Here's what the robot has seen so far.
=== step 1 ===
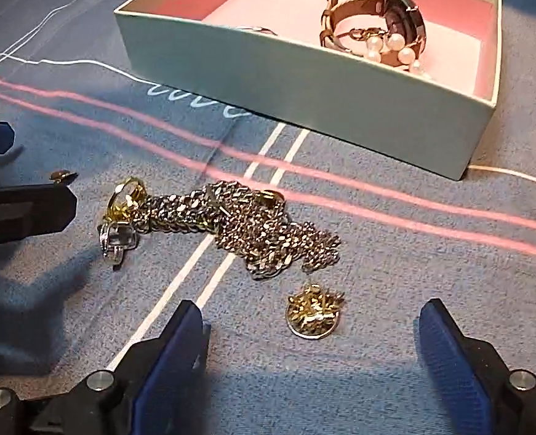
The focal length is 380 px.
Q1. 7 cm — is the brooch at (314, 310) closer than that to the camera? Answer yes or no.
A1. No

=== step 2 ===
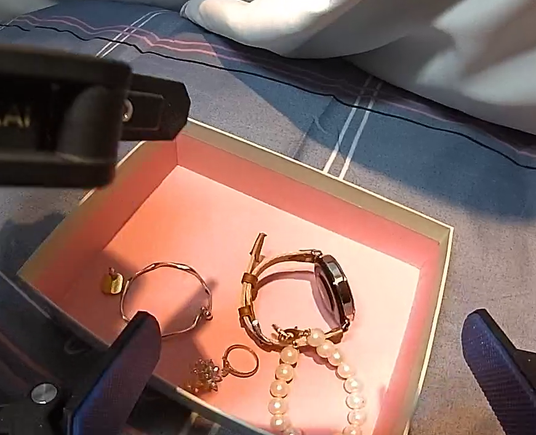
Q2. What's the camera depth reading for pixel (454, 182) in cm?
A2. 28.8

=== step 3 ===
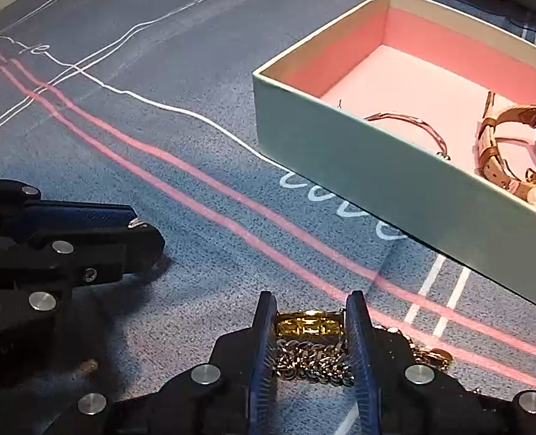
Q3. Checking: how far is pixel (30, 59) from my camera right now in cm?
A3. 30.4

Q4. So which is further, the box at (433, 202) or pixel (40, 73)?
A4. pixel (40, 73)

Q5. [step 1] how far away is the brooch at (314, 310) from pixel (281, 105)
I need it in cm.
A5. 10.1

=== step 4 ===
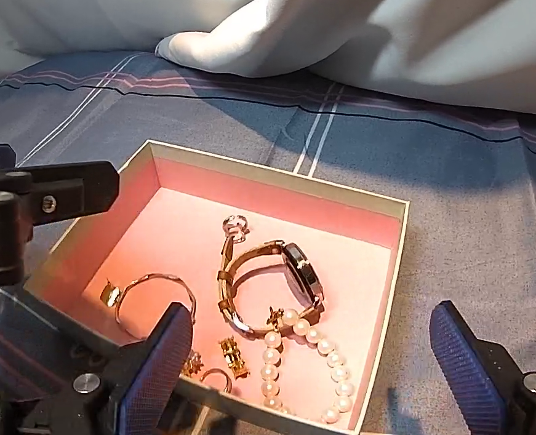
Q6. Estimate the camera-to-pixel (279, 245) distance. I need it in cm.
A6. 23.1

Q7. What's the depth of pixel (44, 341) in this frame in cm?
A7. 21.6

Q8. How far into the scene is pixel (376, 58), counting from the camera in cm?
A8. 30.7

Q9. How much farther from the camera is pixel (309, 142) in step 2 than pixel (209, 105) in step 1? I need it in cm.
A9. 11.2

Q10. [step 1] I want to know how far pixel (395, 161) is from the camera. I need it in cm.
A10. 17.1

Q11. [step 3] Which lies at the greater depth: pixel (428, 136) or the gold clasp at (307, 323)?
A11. pixel (428, 136)

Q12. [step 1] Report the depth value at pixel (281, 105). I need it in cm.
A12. 18.0

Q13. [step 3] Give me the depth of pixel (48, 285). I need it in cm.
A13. 9.0

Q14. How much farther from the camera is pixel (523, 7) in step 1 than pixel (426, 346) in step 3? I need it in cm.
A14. 10.3

